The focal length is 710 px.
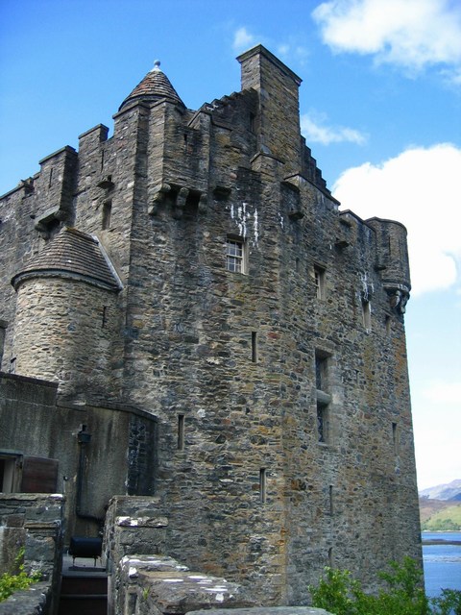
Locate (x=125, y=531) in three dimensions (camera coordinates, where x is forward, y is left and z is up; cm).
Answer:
(812, 120, -256)

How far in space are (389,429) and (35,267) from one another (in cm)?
1178

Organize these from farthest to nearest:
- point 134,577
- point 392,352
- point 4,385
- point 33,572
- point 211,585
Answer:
point 392,352 > point 4,385 > point 33,572 > point 134,577 > point 211,585

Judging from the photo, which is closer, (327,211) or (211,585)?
(211,585)

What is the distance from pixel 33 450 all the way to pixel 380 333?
41.9ft

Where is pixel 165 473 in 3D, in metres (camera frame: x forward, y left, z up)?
(14.88, 1.35, -3.46)

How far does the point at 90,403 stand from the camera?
43.9ft

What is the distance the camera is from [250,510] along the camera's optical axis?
50.8ft

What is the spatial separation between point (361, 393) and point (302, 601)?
667 cm

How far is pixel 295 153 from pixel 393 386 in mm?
7861

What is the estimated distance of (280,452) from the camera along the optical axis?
633 inches

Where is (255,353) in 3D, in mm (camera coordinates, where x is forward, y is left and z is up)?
(16656, -595, -1066)

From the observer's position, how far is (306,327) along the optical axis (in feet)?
59.9

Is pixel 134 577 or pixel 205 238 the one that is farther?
pixel 205 238

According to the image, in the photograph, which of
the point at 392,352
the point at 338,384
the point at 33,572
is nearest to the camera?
the point at 33,572

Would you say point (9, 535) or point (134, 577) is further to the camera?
point (9, 535)

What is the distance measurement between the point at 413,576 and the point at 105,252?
32.7 feet

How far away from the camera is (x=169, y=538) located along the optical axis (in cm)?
1452

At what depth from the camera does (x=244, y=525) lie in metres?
15.3

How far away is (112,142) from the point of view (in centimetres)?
1795

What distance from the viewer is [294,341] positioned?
17516 millimetres

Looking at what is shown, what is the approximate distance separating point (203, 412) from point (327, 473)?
4.11 metres

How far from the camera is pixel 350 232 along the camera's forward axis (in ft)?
69.6
